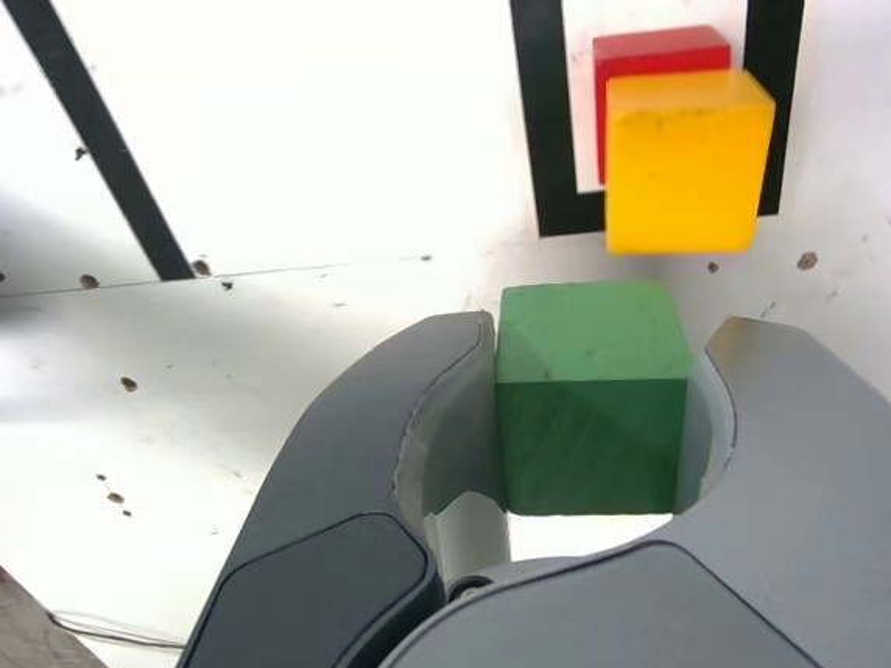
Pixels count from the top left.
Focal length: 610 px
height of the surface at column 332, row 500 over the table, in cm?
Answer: 19.6
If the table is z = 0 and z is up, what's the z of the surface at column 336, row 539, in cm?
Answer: 20.2
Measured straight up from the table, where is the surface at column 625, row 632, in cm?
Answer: 21.5
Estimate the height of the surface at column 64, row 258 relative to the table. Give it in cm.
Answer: 0.0
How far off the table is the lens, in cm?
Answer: 24.5
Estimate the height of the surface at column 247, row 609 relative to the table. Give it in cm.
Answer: 21.2
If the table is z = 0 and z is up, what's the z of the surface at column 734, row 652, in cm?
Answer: 21.6
